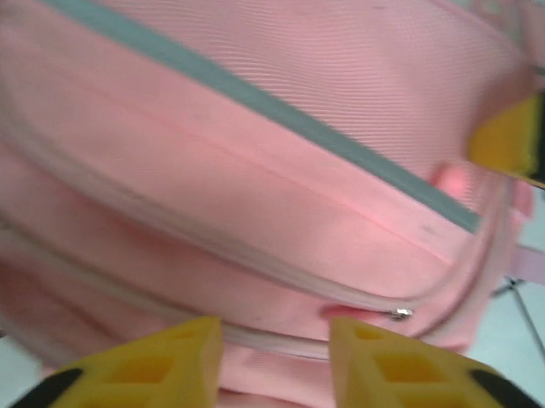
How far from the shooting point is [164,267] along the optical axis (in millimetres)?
124

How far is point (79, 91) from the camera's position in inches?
4.60

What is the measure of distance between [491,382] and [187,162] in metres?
0.103

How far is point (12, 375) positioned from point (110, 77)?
168 mm

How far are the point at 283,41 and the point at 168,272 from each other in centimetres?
10.5

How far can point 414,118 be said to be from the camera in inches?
6.45

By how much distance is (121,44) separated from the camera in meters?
0.122

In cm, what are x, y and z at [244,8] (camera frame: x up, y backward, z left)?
(8.1, -14.4, 1.2)

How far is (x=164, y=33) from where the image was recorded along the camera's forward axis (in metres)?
0.130

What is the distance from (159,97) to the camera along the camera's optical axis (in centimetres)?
12.3

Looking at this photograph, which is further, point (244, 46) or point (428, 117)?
point (428, 117)

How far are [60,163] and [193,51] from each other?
6.3cm

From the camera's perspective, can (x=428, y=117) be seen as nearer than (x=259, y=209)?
No

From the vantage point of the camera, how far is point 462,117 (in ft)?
0.571

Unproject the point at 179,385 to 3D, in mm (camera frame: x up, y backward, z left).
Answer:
(-32, -60, 16)

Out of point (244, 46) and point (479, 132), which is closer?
point (244, 46)

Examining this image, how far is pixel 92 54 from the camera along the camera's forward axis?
0.119 m

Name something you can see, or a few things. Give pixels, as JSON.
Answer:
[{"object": "grey reflective strip", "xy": [254, 98]}]
